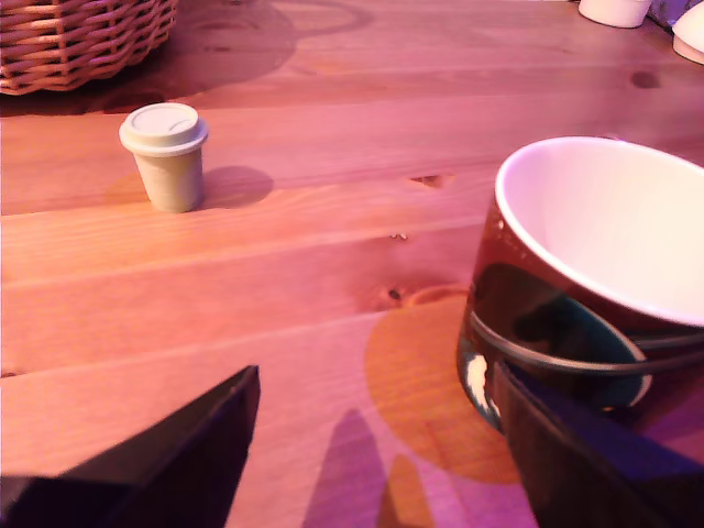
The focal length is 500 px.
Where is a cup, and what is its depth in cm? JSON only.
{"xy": [165, 134], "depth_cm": 21.1}
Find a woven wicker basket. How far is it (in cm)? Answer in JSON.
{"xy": [59, 44], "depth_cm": 27.1}
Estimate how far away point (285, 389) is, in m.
0.176
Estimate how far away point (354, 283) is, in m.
0.218
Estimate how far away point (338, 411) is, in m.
0.172
